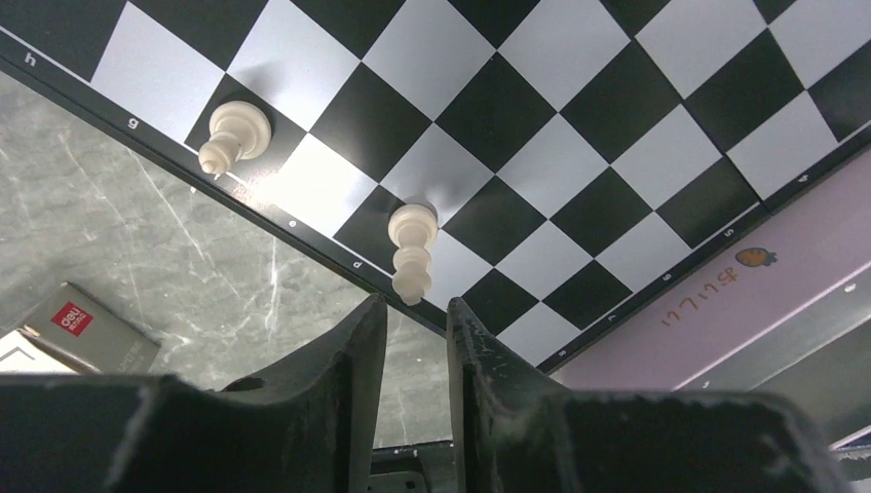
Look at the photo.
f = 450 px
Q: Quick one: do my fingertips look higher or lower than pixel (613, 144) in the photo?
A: Lower
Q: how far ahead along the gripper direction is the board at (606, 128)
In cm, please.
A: 5.7 cm
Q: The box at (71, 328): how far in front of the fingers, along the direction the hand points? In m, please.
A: 0.015 m
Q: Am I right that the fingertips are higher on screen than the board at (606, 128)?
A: No
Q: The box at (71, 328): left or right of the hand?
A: Left
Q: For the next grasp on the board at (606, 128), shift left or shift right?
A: Right
